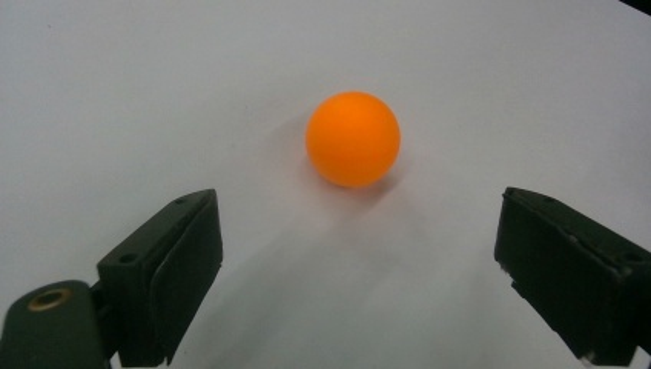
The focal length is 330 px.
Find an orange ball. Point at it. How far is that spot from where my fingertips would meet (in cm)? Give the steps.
Where the fingertips would meet: at (354, 206), depth ≈ 11.4 cm
Orange ball: at (353, 129), depth ≈ 12.6 cm
Ahead = object depth − fingertip depth = 12.6 − 11.4 = 1.2 cm
Right of the fingertips ≈ 0.1 cm
Down from the fingertips ≈ -2.8 cm
Distance = √(ahead² + right² + down²) = √(1.2² + 0.1² + (-2.8)²) = 3.0 cm
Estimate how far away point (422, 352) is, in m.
0.119
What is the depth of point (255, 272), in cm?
12.6
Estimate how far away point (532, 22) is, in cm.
26.2
